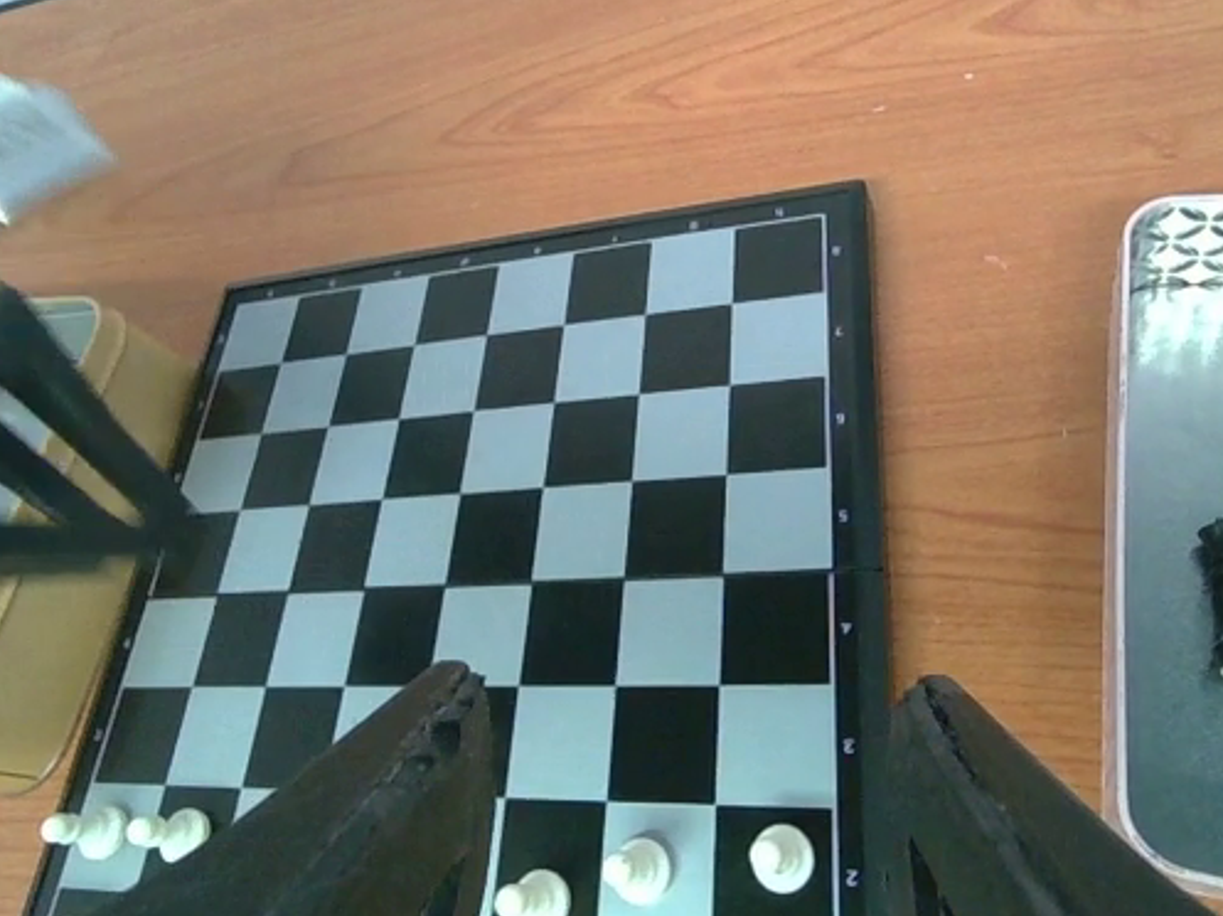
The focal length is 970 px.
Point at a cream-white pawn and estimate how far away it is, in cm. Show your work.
Pixel: (781, 855)
Endpoints: (749, 859), (813, 859)
Apparent size = 813 - 749 = 64 px
Real size: about 1.6 cm
Depth = focal length * real size / apparent size = 970 * 1.6 / 64 = 24.2 cm
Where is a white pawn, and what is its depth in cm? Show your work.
Pixel: (633, 870)
Endpoints: (619, 892), (662, 848)
Apparent size = sqrt((662 - 619)^2 + (892 - 848)^2) = 62 px
Real size: about 1.6 cm
Depth = focal length * real size / apparent size = 970 * 1.6 / 62 = 25.0 cm
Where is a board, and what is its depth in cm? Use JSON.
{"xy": [569, 461], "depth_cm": 32.4}
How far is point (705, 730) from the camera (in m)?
0.269
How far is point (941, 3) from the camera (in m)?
0.389
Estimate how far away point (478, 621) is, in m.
0.307
